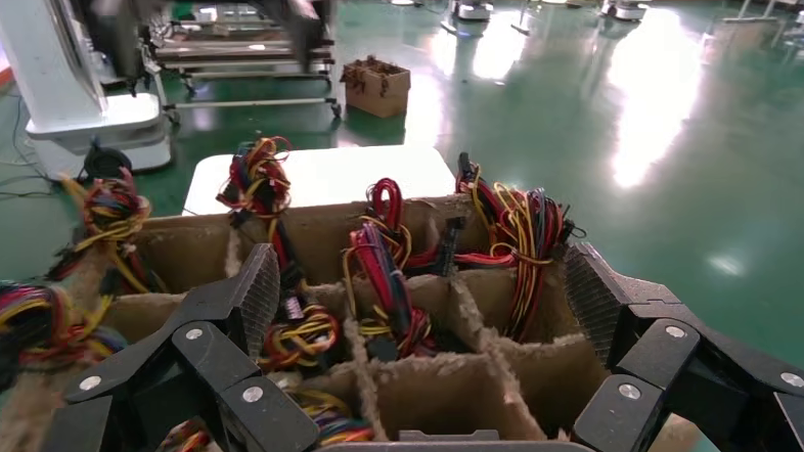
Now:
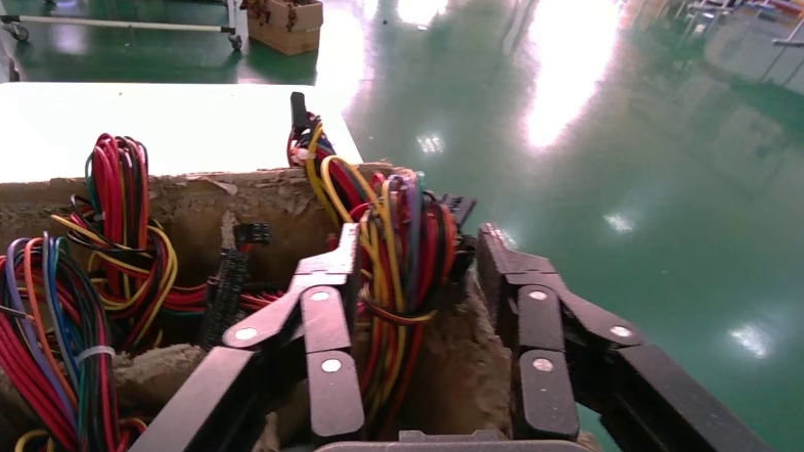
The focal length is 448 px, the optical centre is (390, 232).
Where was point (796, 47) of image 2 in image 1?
out of view
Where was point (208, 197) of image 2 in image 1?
[420, 210]
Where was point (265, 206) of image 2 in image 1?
[449, 214]
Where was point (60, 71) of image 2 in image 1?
[203, 143]
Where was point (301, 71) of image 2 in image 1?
[392, 130]
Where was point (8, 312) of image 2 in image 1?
[372, 249]
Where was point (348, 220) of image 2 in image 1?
[495, 221]
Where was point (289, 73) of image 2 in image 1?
[382, 133]
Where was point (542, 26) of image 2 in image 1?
[620, 70]
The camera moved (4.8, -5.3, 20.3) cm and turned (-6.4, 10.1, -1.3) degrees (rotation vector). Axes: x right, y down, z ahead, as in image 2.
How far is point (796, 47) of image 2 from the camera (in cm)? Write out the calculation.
In image 1: out of view, so can't triangulate
Depth by eye ≈ 581.7 cm
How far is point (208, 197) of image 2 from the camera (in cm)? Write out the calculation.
In image 1: (420, 210)
Lens distortion: small
Corrected for the turn = (420, 210) rotated by (6.4, -10.1, 1.3) degrees = (342, 159)
Parallax in x = 342 − 208 = 134 px
Pixels from centre = 342 − 390 = -48 px
Depth = (focal length × move right − pixels from centre × move ahead) / parallax = (448 × 4.8 − (-48) × 20.3) / 134 = (2150.4 − (-974.4)) / 134 = 3124.8 / 134 = 23.3 cm
